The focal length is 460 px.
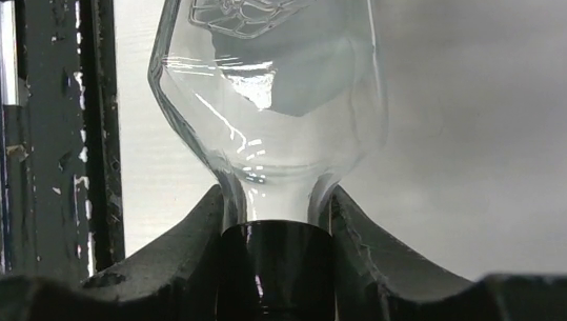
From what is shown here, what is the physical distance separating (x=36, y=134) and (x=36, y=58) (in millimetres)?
49

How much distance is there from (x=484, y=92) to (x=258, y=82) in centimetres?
15.8

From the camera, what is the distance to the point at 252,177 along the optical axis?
0.127 metres

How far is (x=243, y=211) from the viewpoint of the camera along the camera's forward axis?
0.123 meters

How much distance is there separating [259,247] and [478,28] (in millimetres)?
191

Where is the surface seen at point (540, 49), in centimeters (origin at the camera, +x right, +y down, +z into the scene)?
(13.4, -5.8, 23.3)

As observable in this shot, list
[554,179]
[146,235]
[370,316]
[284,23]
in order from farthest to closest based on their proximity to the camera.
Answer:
[146,235]
[554,179]
[284,23]
[370,316]

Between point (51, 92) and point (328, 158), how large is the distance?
22.8 centimetres

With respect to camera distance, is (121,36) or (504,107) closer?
(504,107)

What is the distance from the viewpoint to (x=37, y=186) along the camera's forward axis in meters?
0.288

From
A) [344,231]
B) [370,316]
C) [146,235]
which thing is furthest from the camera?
[146,235]

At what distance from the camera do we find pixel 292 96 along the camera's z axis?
0.427 ft

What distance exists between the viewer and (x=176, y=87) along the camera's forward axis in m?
0.131

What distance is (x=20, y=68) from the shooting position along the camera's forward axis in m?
0.291

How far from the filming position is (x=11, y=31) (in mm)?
292

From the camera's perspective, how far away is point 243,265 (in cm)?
11.1

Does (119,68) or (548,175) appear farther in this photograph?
(119,68)

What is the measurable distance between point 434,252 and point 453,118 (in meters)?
0.072

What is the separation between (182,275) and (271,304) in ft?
0.112

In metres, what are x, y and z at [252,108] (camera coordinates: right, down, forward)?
(-0.009, -0.015, 0.129)

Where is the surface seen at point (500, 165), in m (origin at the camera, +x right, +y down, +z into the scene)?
(0.113, 0.003, 0.237)

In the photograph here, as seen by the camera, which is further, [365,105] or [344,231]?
[365,105]

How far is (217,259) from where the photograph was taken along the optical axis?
10.5cm
